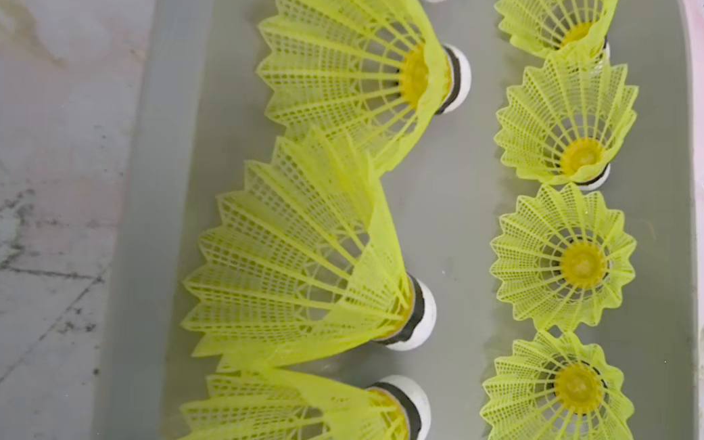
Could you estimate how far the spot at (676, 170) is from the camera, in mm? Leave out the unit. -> 227
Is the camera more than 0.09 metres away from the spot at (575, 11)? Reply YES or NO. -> YES
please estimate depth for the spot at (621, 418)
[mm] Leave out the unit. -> 168
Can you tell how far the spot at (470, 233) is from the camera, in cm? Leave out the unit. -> 21
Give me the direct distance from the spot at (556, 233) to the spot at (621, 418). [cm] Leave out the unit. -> 9
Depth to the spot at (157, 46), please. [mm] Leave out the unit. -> 85
